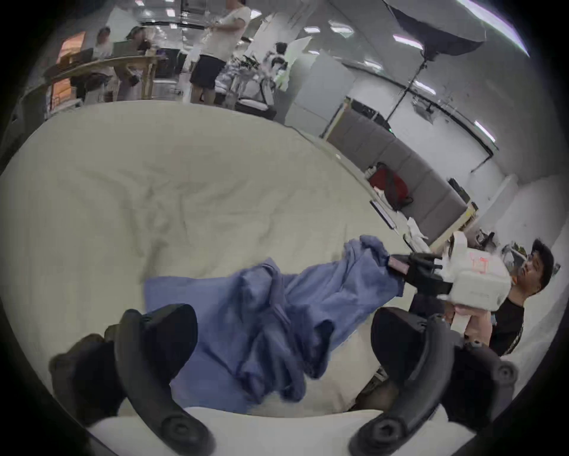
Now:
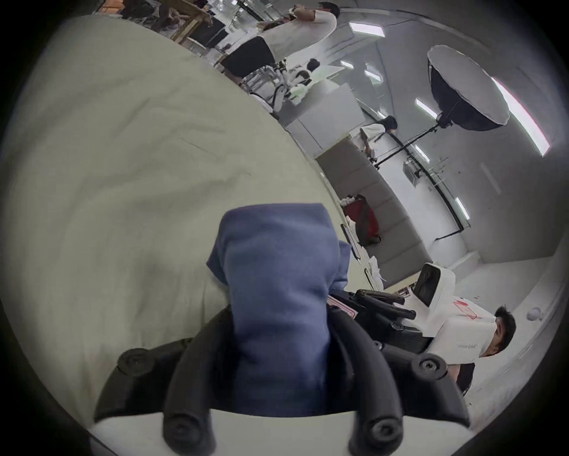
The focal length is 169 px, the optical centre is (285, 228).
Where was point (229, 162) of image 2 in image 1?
[262, 212]
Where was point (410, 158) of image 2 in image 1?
[417, 97]
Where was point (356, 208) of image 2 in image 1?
[380, 176]
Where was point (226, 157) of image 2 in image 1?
[258, 208]
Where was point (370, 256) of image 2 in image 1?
[407, 217]
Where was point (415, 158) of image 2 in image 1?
[421, 95]
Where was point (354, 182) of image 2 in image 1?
[370, 150]
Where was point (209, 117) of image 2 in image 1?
[228, 176]
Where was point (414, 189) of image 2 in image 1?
[432, 126]
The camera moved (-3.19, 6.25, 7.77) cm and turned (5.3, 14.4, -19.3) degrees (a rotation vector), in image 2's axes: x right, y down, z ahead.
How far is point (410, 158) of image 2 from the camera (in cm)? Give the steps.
In image 1: (417, 97)
Lens distortion: too large to triangulate
Estimated depth ≈ 536.2 cm
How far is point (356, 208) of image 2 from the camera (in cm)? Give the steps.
In image 1: (380, 176)
Lens distortion: too large to triangulate
Estimated depth ≈ 94.2 cm
